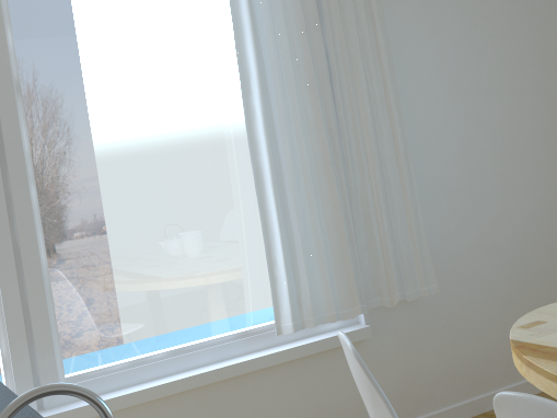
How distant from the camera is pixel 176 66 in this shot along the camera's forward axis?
400cm

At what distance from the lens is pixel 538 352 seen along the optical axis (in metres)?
2.60

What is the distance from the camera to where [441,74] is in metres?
4.44

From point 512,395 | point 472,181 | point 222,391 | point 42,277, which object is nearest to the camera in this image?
point 512,395

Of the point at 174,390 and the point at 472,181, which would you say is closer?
the point at 174,390

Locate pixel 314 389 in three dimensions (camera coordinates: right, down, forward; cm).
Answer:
(16, 75, 416)

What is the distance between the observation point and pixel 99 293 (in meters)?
3.87

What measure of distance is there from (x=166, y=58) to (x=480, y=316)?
6.16ft

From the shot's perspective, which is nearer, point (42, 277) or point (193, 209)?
point (42, 277)

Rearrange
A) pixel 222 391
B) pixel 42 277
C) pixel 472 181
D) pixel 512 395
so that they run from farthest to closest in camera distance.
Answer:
pixel 472 181 → pixel 222 391 → pixel 42 277 → pixel 512 395

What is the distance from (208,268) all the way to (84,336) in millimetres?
550

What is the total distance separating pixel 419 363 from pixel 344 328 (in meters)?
0.41

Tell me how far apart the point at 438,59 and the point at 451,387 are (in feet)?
4.96

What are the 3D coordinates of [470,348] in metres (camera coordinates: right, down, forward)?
(0.89, 0.65, 4.50)

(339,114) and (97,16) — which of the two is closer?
(97,16)

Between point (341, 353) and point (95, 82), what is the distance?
1.53 meters

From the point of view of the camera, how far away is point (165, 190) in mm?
3982

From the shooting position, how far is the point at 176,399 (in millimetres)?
3906

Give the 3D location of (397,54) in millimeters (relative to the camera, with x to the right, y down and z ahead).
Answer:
(540, -703, 4340)

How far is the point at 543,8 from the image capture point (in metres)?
4.71

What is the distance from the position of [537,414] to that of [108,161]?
2547 millimetres

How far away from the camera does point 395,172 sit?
4259 mm

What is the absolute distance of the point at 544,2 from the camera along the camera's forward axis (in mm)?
4711
